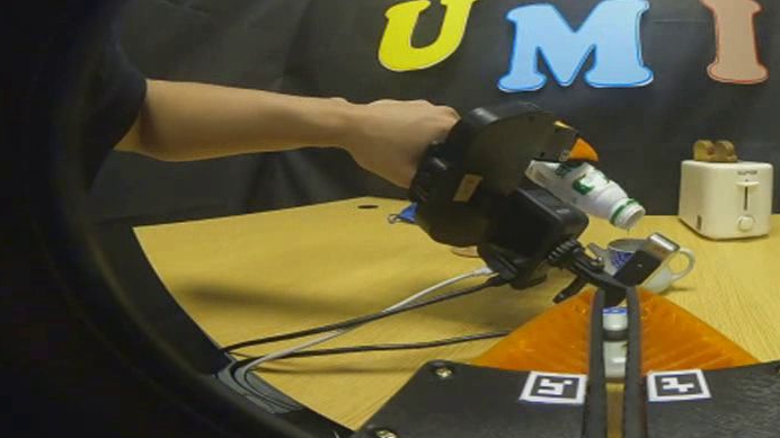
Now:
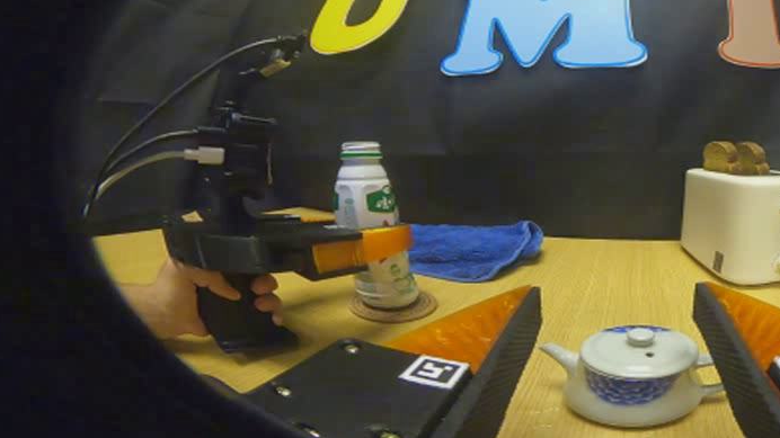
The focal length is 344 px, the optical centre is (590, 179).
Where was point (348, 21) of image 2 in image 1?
[413, 44]
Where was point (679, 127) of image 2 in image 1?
[678, 130]
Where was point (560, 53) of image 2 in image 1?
[589, 75]
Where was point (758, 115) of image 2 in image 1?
[740, 119]
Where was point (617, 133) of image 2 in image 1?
[631, 135]
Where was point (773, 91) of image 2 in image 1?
[754, 100]
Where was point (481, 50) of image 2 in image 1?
[529, 72]
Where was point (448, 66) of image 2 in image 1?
[504, 84]
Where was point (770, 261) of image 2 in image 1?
[732, 221]
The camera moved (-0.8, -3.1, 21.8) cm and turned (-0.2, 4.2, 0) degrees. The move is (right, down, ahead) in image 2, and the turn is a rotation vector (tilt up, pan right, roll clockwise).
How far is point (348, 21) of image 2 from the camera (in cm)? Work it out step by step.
Same point in image 1: (413, 44)
Lens distortion: too large to triangulate
Depth ≈ 53.4 cm
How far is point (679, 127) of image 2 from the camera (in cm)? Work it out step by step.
Same point in image 1: (678, 130)
Lens distortion: too large to triangulate
Depth ≈ 57.0 cm
